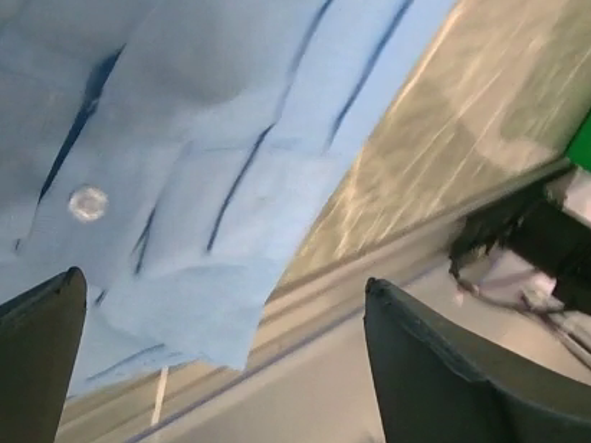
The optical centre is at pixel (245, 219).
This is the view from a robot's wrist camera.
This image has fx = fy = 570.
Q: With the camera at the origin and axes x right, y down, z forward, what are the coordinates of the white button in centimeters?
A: [-5.0, -0.6, 18.2]
